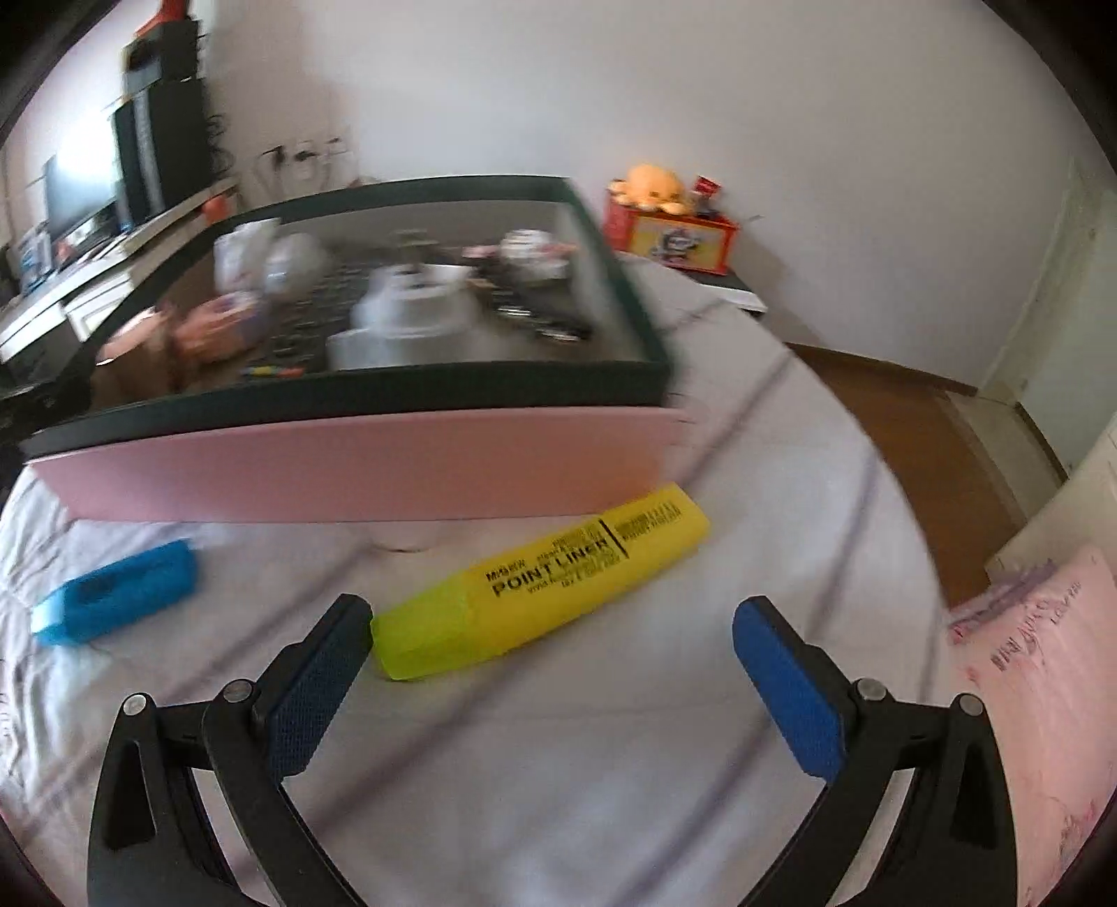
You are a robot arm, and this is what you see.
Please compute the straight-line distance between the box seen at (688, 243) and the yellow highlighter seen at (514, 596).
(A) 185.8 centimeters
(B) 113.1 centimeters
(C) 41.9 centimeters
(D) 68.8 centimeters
(B)
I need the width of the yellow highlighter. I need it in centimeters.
2.4 centimeters.
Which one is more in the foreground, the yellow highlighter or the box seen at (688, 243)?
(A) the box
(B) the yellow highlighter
(B)
